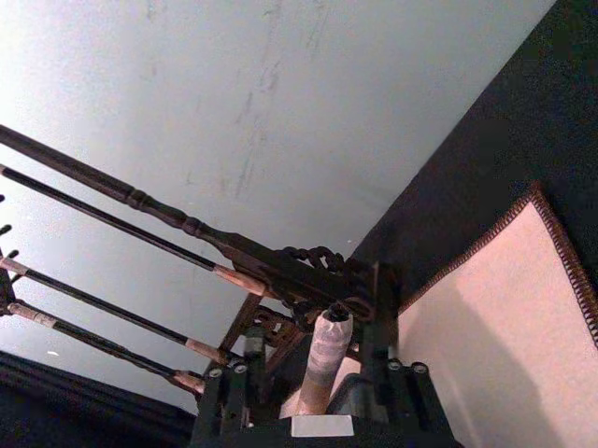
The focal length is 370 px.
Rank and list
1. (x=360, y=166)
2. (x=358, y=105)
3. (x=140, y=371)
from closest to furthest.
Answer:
(x=358, y=105) < (x=360, y=166) < (x=140, y=371)

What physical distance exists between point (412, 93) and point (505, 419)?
261 mm

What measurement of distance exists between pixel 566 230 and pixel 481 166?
0.333 feet

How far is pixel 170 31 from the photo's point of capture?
13.02 inches

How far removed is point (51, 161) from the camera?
9.33 inches

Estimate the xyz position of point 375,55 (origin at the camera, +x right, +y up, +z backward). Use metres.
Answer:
(0.066, 0.142, -0.308)

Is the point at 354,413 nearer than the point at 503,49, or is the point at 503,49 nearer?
the point at 354,413

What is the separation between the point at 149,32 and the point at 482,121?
0.299 meters

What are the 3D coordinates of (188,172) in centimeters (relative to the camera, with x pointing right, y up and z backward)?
(-12.9, 6.2, -43.7)

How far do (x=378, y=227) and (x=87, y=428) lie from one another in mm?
957

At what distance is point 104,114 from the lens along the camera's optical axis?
406 millimetres

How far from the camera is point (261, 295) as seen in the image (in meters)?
0.261

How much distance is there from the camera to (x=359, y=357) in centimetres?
23.9

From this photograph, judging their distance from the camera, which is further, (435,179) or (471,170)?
(435,179)

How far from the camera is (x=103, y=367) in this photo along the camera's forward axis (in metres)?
0.914

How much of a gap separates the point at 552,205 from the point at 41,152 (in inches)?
11.76

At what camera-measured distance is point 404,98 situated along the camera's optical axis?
32.6cm

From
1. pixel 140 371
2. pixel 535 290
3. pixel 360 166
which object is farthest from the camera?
pixel 140 371

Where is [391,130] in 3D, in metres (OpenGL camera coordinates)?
(0.090, 0.089, -0.347)

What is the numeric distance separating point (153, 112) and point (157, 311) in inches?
16.28

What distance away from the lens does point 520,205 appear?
0.617 ft

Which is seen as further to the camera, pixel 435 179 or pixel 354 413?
pixel 435 179

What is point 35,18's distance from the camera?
0.349m
